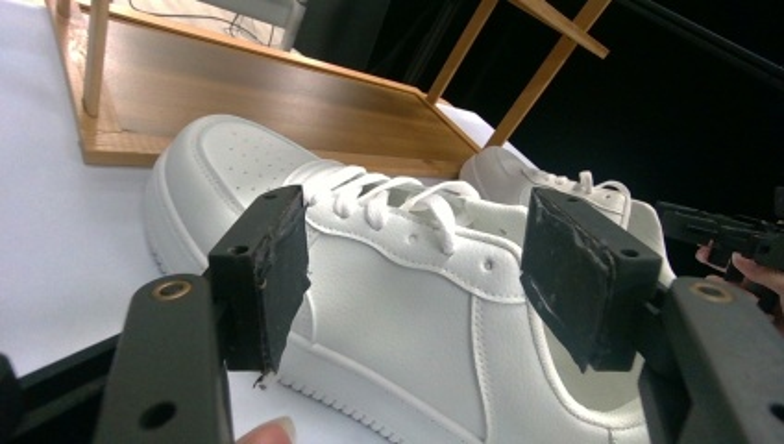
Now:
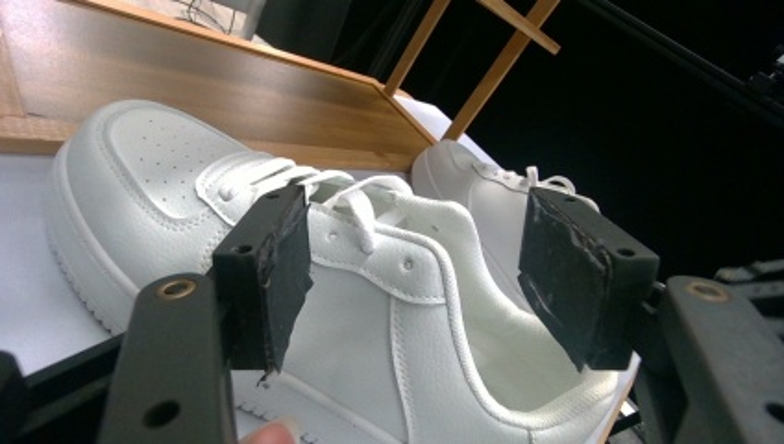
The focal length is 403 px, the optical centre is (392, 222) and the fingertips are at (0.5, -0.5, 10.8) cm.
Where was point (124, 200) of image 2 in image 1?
[219, 206]
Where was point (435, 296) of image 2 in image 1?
[515, 296]
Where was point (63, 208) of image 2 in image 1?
[165, 214]
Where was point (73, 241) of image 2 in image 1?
[172, 243]
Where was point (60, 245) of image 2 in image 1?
[159, 247]
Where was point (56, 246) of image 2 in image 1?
[156, 249]
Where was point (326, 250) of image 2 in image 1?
[407, 252]
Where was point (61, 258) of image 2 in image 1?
[161, 259]
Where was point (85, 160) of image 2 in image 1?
[183, 169]
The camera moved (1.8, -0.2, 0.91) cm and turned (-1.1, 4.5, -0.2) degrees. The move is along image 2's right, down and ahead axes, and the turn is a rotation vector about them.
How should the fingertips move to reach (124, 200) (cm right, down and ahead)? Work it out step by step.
Match in image 1: (219, 206)
Lens distortion: small
Without the rotation = (219, 206) rotated by (1.1, -4.5, 0.2) degrees = (180, 197)
Shift in x = 180 - 124 = 56 px
Pixels from centre = 180 - 392 = -212 px
Depth = (focal length * move right - pixels from centre * move ahead) / shift = (403 * 1.8 - (-212) * 0.91) / 56 = (725.4 - (-192.92)) / 56 = 918.32 / 56 = 16.4 cm
Right of the camera = (x - centre x) * depth / focal length = (124 - 392) * 16.4 / 403 = -10.9 cm
Down from the camera = (y - centre y) * depth / focal length = (200 - 222) * 16.4 / 403 = -0.9 cm
Offset = (right, down, depth) - fingertips = (-10.9, -0.9, 16.4) - (0.5, -0.5, 10.8) = (-11.4, -0.4, 5.6) cm
Would closing now pinch that exact spot? no
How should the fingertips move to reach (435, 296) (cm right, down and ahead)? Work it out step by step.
Match in image 1: (515, 296)
Lens distortion: small
Without the rotation = (515, 296) rotated by (1.1, -4.5, 0.2) degrees = (481, 287)
Shift in x = 481 - 435 = 46 px
Pixels from centre = 481 - 392 = 89 px
Depth = (focal length * move right - pixels from centre * move ahead) / shift = (403 * 1.8 - 89 * 0.91) / 46 = (725.4 - 80.99) / 46 = 644.41 / 46 = 14.0 cm
Right of the camera = (x - centre x) * depth / focal length = (435 - 392) * 14.0 / 403 = 1.5 cm
Down from the camera = (y - centre y) * depth / focal length = (296 - 222) * 14.0 / 403 = 2.6 cm
Offset = (right, down, depth) - fingertips = (1.5, 2.6, 14.0) - (0.5, -0.5, 10.8) = (1.0, 3.1, 3.2) cm
Would closing now pinch that exact spot? no
